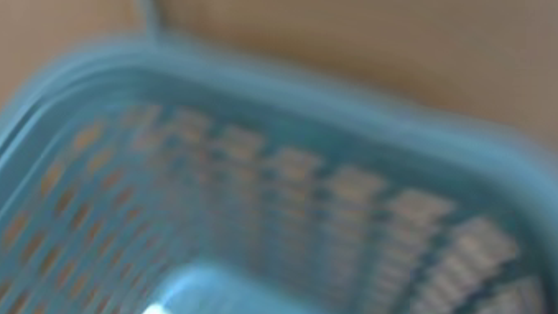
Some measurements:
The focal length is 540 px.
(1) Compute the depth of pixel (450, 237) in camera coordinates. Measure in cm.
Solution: 28.8 cm
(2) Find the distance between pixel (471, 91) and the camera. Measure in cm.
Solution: 48.9 cm
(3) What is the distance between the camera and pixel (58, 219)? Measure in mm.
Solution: 313 mm
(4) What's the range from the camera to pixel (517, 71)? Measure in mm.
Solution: 448 mm
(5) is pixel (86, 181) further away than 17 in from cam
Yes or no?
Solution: no
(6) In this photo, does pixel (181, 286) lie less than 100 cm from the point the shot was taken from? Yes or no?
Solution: yes
